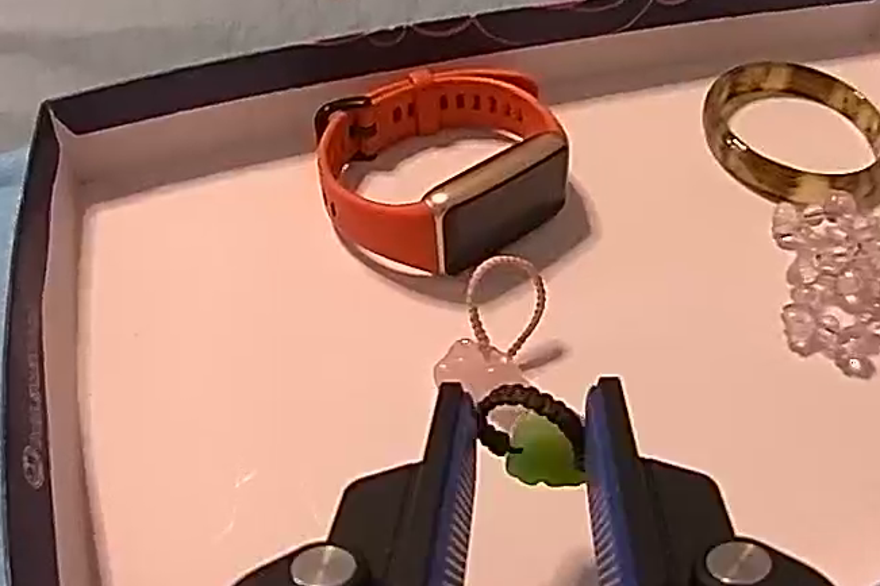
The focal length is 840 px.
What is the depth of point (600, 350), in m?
0.194
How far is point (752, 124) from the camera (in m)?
0.260
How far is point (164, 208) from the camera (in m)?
0.219
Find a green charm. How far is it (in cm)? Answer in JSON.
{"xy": [541, 455], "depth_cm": 13.1}
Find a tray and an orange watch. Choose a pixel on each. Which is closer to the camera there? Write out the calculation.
Tray: pixel (211, 363), depth ≈ 18.4 cm
Orange watch: pixel (511, 193), depth ≈ 20.4 cm
Comparison: 18.4 < 20.4
Closer to the camera: tray
